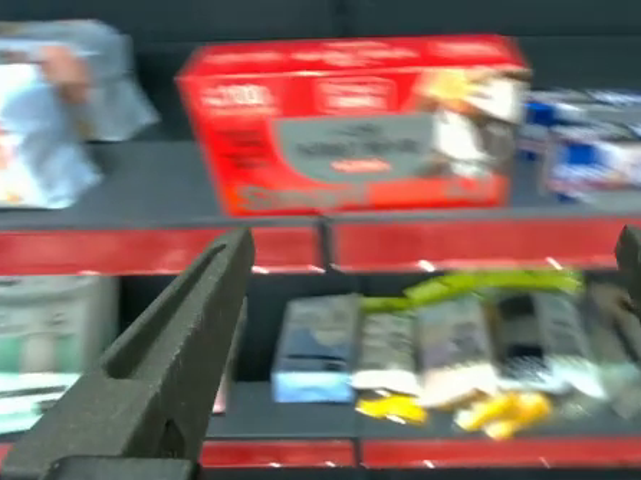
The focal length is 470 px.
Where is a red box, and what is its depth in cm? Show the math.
Position in the image: (348, 124)
Opposite edges: (194, 130), (519, 120)
Span in pixels = √((519 - 194)² + (130 - 120)²) = 325 px
True span ≈ 23.4 cm
Distance = focal length × true span / span in pixels = 470 × 23.4 / 325 = 33.8 cm
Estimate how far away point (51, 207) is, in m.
0.42
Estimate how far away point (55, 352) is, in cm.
73.4
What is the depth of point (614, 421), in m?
0.66
